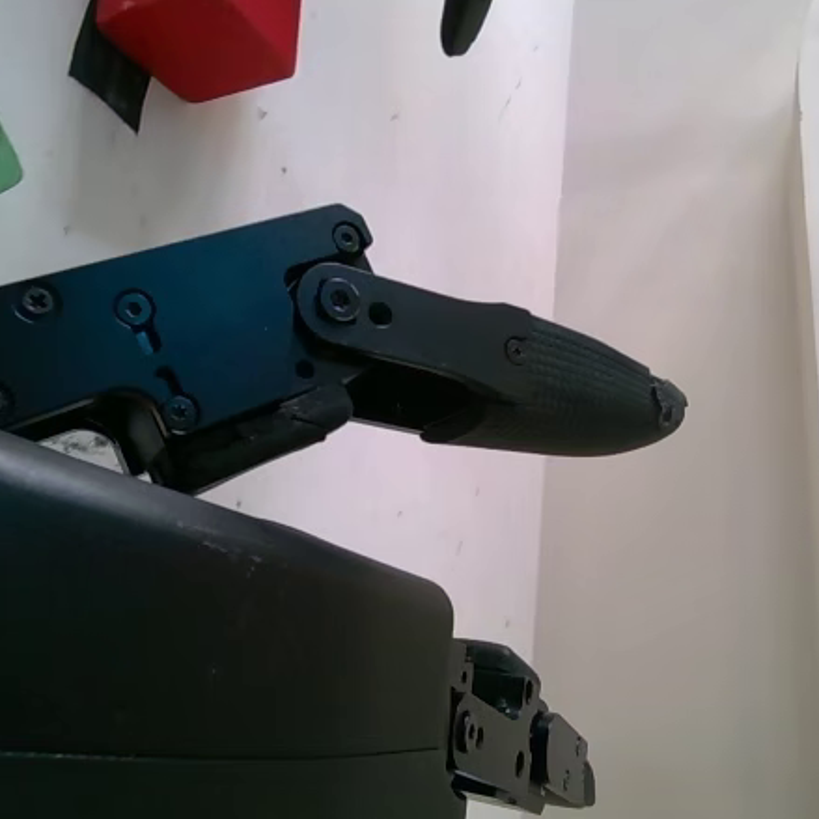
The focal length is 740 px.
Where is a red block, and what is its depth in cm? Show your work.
Pixel: (209, 25)
Edges: (103, 30), (297, 30)
Size in pixels = 297 − 103 = 194 px
Real size ≈ 6.0 cm
Distance from the camera = focal length × real size ÷ size in pixels = 740 × 6.0 ÷ 194 = 22.9 cm
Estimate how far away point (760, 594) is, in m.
0.81
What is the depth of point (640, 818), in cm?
80.2
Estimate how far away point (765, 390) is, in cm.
87.2
